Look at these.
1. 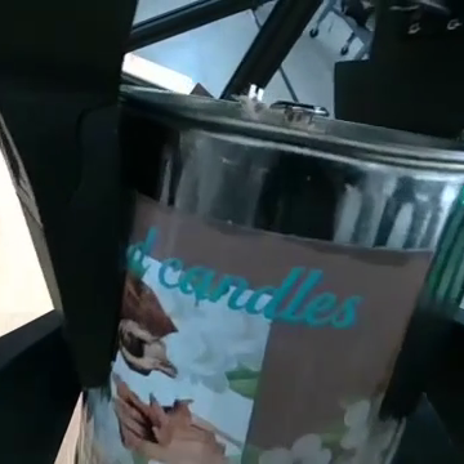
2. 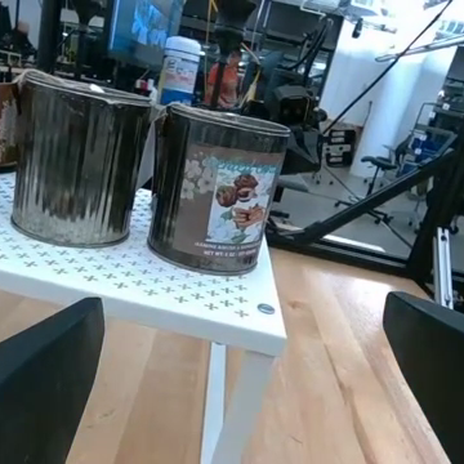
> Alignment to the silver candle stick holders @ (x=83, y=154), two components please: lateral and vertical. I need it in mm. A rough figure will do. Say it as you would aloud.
Seventy-six millimetres left and twenty millimetres up.
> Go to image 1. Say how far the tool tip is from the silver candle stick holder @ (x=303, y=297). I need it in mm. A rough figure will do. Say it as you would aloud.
Fifty-one millimetres.
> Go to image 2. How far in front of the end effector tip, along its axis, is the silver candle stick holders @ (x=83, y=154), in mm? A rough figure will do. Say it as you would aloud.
One hundred thirty-two millimetres.
